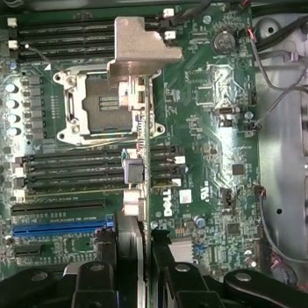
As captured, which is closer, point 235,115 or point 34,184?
point 34,184

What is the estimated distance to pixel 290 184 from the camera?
1.218 ft

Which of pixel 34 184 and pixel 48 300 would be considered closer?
pixel 48 300

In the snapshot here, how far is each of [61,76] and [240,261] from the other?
250mm

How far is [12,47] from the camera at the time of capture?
11.48 inches

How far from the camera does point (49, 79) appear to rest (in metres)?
0.316

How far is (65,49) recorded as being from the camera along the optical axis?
0.314 m

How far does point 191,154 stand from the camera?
1.115 feet

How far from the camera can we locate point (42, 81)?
31.5cm

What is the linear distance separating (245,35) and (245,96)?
5.8cm

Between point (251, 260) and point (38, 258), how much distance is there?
8.19 inches

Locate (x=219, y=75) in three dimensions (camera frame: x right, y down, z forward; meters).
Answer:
(0.062, -0.076, 0.338)

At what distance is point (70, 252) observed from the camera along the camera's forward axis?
1.083ft

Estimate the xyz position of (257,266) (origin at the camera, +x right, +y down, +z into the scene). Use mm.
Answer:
(100, 110, 355)

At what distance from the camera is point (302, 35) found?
36.5cm

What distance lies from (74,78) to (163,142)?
10.4cm

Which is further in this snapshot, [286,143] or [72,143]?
[286,143]
